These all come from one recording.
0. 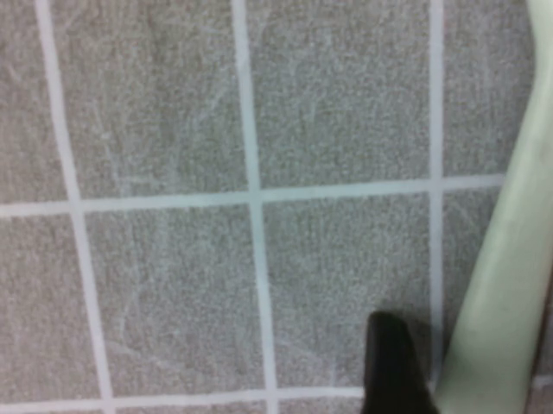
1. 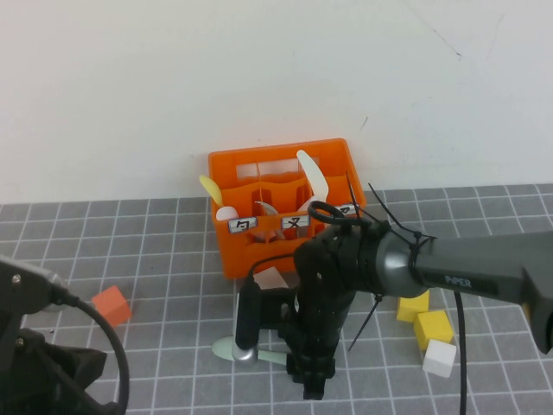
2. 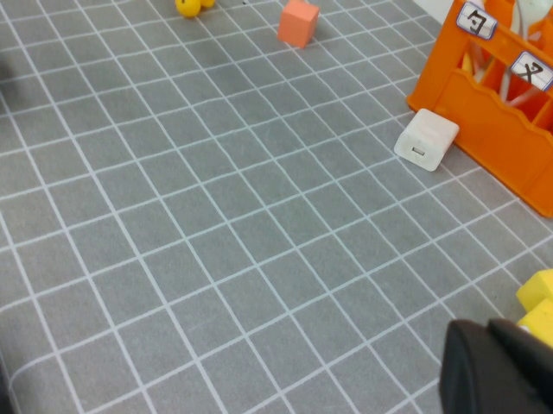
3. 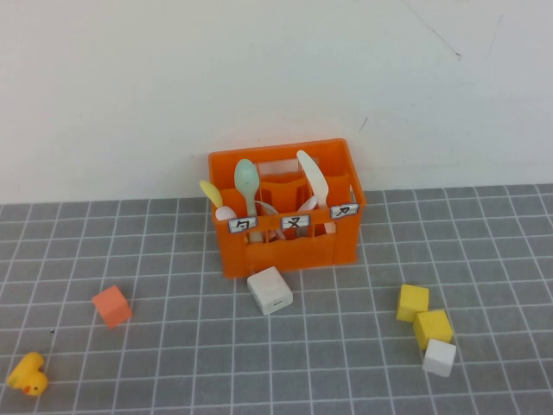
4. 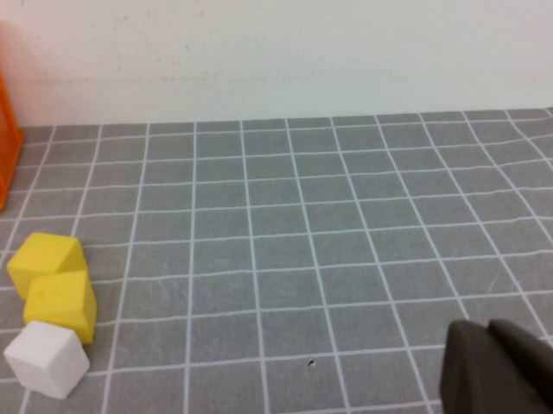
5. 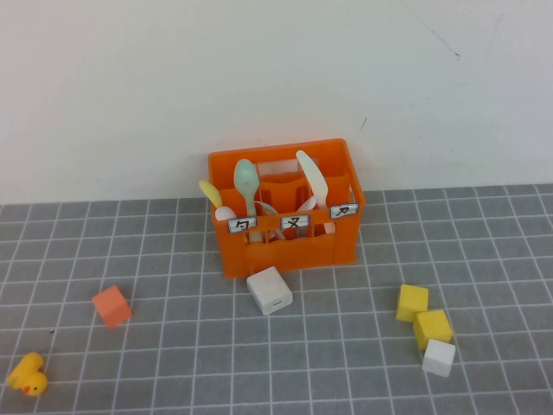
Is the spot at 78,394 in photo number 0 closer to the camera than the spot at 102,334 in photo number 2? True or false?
True.
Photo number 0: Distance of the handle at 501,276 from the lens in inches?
4.3 in.
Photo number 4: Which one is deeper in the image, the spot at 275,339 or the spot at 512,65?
The spot at 512,65.
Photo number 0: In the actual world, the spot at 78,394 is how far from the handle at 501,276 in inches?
4.1 in.
